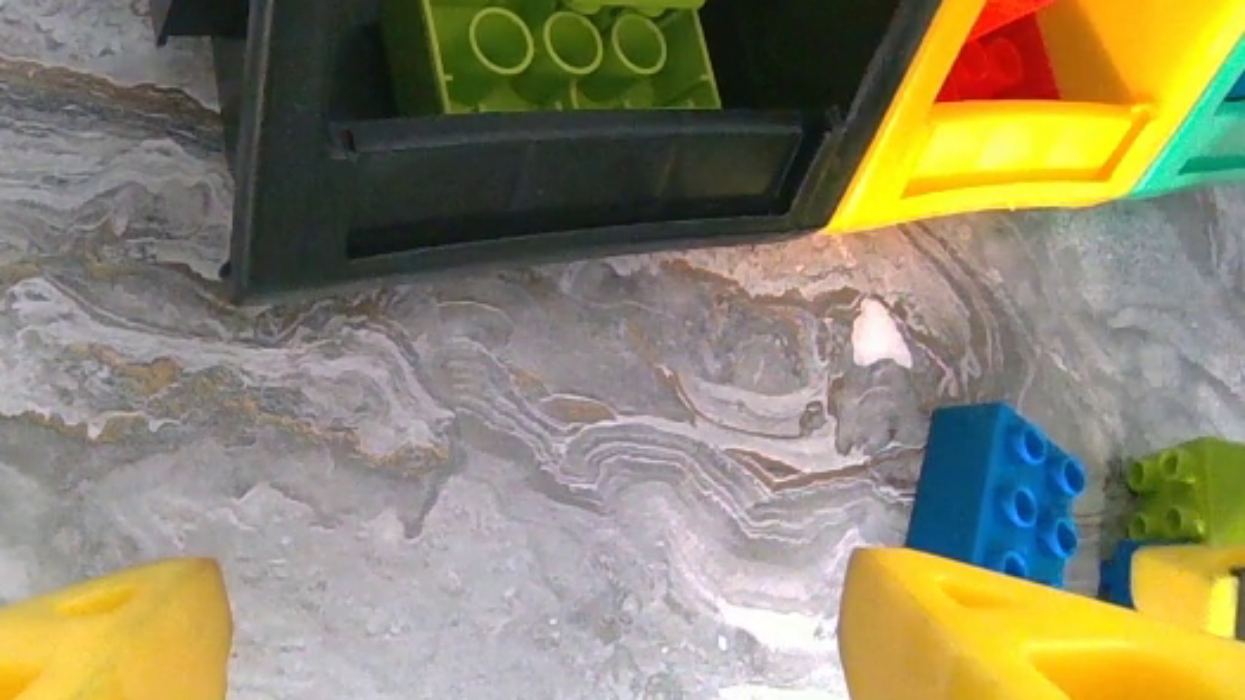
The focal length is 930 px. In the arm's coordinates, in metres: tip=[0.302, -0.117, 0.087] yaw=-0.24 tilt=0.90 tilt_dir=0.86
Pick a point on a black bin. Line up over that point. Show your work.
Black bin: at (292, 41)
Where the gripper would land: (309, 590)
Gap right in the image ≈ -0.026 m
Gap up in the image ≈ 0.061 m
Image right, in the arm's axes = (cos(yaw), sin(yaw)) = (cos(-0.24), sin(-0.24)) = (0.971, -0.238)
Image up, in the arm's axes = (-sin(yaw), cos(yaw)) = (0.238, 0.971)
Move = gap right × image right + gap up × image up = -0.026 × (0.971, -0.238) + 0.061 × (0.238, 0.971) = (-0.011, 0.065) m
New position = tip + move = (0.302, -0.117) + (-0.011, 0.065) = (0.291, -0.052) m
Length of the move = √((-0.011)² + 0.065²) = 0.066 m
Lined up to begin with (within 0.02 m)? 0.066 ≥ 0.02, so no
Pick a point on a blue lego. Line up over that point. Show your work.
Blue lego: at (997, 492)
Where the gripper would land: (309, 590)
Gap right in the image ≈ 0.156 m
Gap up in the image ≈ 0.020 m
Image right, in the arm's axes = (cos(yaw), sin(yaw)) = (cos(-0.24), sin(-0.24)) = (0.971, -0.238)
Image up, in the arm's axes = (-sin(yaw), cos(yaw)) = (0.238, 0.971)
Move = gap right × image right + gap up × image up = 0.156 × (0.971, -0.238) + 0.020 × (0.238, 0.971) = (0.156, -0.018) m
New position = tip + move = (0.302, -0.117) + (0.156, -0.018) = (0.458, -0.135) m
Length of the move = √(0.156² + (-0.018)²) = 0.157 m
Lined up to begin with (within 0.02 m)? 0.157 ≥ 0.02, so no
